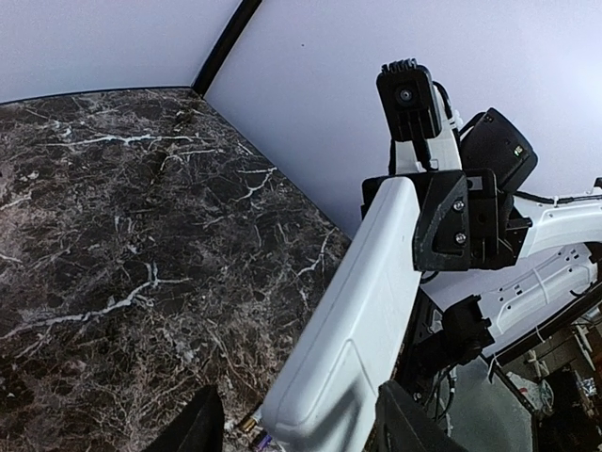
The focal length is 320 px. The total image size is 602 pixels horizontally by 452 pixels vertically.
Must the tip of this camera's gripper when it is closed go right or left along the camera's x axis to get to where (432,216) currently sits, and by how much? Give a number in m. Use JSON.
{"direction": "right", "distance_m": 0.070}

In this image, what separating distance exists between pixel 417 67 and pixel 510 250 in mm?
214

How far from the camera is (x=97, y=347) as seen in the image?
245 mm

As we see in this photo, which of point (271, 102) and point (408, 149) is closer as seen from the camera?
point (408, 149)

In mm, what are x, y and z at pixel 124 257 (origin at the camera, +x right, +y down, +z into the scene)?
(-188, 33, 326)

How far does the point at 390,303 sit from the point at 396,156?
13.4cm

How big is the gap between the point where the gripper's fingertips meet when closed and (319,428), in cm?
1.8

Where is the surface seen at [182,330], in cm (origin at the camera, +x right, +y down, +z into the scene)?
(-11.6, 10.7, 31.4)

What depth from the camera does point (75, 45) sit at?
0.39 metres

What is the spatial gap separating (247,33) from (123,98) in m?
0.35

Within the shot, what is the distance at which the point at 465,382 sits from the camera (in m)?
0.54

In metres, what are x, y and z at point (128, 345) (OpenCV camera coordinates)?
(-0.157, 0.112, 0.267)

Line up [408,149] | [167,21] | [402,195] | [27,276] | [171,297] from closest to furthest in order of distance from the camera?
[402,195] → [408,149] → [27,276] → [171,297] → [167,21]

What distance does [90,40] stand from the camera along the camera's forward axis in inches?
16.19

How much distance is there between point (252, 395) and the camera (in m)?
0.31

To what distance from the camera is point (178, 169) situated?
1.572 ft

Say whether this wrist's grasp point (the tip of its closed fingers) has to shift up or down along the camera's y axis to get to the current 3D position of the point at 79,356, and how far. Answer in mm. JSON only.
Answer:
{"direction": "down", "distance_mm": 61}

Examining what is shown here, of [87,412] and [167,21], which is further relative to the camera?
[167,21]

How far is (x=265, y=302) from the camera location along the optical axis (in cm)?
40.9

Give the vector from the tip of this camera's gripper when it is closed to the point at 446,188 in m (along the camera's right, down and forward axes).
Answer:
(0.087, -0.077, 0.081)

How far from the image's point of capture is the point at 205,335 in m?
0.33

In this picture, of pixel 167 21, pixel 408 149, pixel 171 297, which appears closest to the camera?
pixel 408 149

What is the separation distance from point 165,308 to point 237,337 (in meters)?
0.09

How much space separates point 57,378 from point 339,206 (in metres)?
0.62

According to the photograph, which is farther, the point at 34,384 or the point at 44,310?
the point at 44,310

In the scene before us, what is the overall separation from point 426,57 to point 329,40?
0.676 feet

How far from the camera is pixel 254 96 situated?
2.363 feet
